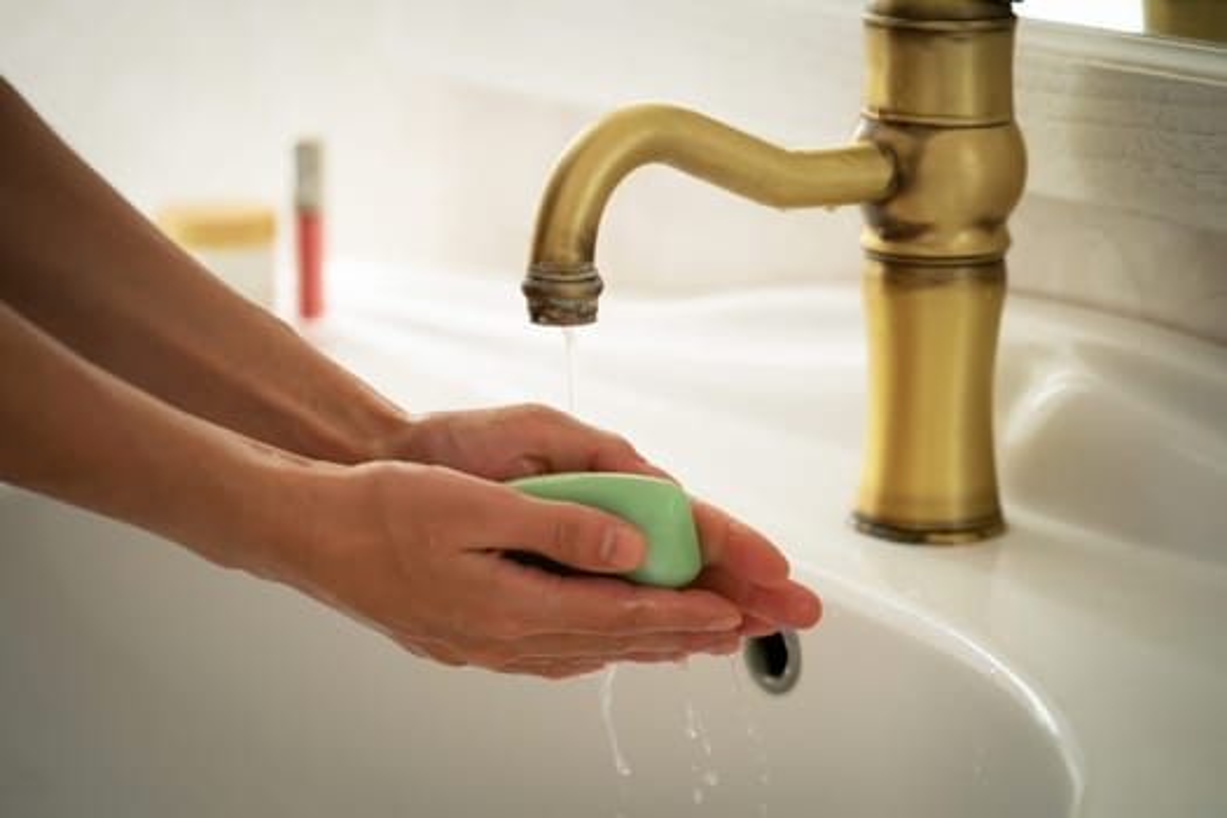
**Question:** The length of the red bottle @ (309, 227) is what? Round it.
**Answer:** 0.1 m

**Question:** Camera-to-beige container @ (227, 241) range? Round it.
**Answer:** 1.6 m

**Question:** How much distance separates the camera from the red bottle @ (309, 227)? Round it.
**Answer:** 1.7 m

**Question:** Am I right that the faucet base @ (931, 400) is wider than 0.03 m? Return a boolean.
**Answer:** True

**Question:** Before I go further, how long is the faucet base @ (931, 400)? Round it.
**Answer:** 0.1 m

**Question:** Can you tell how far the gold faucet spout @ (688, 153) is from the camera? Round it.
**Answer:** 1.2 m

